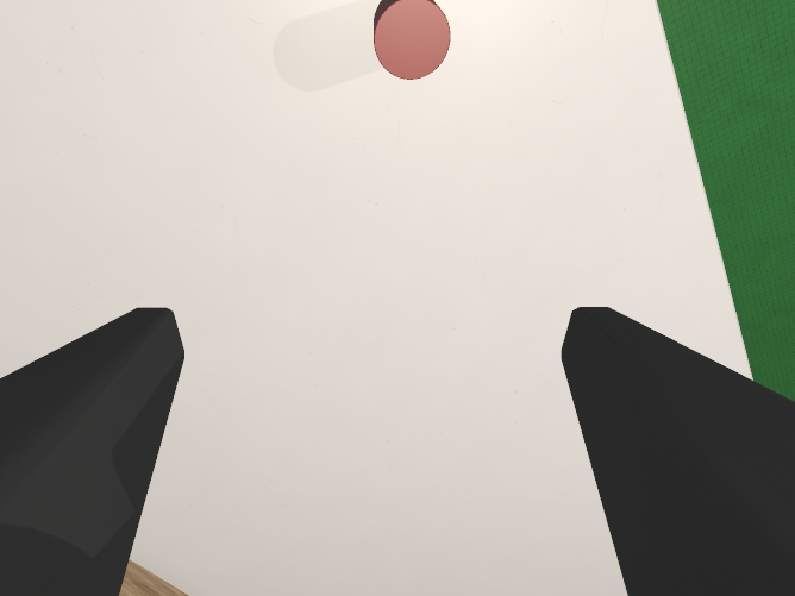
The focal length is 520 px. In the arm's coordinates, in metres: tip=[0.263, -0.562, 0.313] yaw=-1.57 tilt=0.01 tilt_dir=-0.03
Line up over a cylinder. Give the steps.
Cylinder: at (409, 33)
Where the gripper would land: (371, 17)
Offset right in the picture: about 0.023 m
Offset up in the picture: about -0.001 m
Picture right, in the arm's axes = (cos(yaw), sin(yaw)) = (cos(-1.57), sin(-1.57)) = (0.001, -1.000)
Picture up, in the arm's axes = (-sin(yaw), cos(yaw)) = (1.000, 0.001)
Move = offset right * picture right + offset up * picture up = 0.023 * (0.001, -1.000) + (-0.001) * (1.000, 0.001) = (-0.001, -0.023) m
New position = tip + move = (0.263, -0.562) + (-0.001, -0.023) = (0.262, -0.585) m
Length of the move = sqrt((-0.001)^2 + (-0.023)^2) = 0.023 m
Already lined up (within 0.02 m)? 0.023 >= 0.02, so no
